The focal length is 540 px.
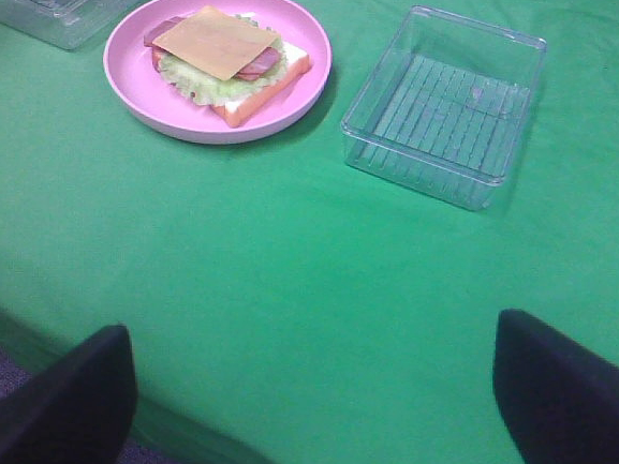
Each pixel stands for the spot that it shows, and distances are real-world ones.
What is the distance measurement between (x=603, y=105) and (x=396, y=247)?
27.3cm

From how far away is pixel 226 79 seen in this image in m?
0.462

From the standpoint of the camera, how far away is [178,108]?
0.478 metres

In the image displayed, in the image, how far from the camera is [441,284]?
39.9cm

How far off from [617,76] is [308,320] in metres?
0.415

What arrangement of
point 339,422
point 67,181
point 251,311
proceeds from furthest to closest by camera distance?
1. point 67,181
2. point 251,311
3. point 339,422

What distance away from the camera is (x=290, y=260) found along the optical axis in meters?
0.403

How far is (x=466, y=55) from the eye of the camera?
538mm

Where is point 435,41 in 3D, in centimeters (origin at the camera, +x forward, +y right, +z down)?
(54.4, 12.8, -19.5)

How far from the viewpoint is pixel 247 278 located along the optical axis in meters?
0.394

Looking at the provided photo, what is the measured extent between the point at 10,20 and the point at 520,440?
0.605 m

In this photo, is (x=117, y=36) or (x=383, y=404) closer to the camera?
(x=383, y=404)

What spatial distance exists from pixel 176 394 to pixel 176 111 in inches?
9.81

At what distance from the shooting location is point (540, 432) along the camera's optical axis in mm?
103

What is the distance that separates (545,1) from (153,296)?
53.9cm

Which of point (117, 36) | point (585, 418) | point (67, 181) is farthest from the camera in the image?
point (117, 36)

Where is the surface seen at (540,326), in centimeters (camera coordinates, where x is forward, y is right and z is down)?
(10.9, 4.6, 1.9)

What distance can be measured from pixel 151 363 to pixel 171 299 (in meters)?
0.047

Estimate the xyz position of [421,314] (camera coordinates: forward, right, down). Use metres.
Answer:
(0.384, 0.079, 0.059)

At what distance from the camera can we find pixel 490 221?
0.434 m

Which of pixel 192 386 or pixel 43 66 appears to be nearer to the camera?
pixel 192 386

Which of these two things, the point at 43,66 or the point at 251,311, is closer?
the point at 251,311

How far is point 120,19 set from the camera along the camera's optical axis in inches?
21.62
